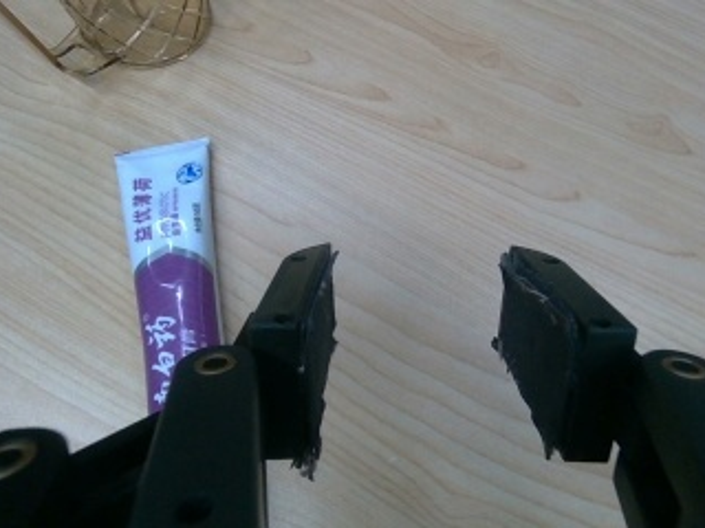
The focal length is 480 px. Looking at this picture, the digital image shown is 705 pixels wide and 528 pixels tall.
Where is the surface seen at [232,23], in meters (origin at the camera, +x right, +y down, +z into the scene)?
(-0.070, -0.142, 0.282)

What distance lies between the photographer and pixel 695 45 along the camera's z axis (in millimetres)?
292

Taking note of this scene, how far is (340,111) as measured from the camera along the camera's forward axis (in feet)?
0.86

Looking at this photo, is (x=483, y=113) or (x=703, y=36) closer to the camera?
(x=483, y=113)

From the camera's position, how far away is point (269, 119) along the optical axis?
0.847ft

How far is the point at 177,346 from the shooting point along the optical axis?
189 mm

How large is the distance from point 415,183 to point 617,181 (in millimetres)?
112

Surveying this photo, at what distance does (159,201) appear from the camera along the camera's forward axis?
224 mm

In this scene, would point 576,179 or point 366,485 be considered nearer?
point 366,485

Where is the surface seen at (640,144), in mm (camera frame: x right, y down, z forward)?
(162, -68, 262)

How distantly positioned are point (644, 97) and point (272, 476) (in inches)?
11.31

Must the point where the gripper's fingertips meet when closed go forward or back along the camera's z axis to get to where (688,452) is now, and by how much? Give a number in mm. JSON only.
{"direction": "back", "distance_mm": 59}

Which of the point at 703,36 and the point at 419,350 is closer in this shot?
the point at 419,350

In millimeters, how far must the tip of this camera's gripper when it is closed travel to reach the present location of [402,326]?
111

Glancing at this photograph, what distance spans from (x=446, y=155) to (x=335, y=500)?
0.17 meters

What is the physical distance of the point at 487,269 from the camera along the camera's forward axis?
0.761 ft

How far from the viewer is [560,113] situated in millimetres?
268

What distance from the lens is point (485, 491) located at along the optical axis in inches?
7.72

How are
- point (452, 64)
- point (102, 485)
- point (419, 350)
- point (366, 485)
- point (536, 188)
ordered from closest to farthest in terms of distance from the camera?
point (102, 485)
point (366, 485)
point (419, 350)
point (536, 188)
point (452, 64)

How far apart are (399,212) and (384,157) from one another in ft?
0.11

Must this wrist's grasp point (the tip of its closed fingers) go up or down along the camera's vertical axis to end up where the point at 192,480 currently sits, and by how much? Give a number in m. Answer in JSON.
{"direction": "down", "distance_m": 0.017}

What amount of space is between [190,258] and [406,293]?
0.10 meters

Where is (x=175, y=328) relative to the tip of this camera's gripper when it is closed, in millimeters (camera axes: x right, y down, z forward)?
(-83, 19, 80)

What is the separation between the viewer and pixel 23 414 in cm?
20.1

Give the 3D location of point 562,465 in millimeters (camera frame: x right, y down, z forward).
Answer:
(90, 86, 201)

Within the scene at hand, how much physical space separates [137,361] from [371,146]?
0.504 feet

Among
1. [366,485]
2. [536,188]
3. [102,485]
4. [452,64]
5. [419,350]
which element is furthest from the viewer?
[452,64]
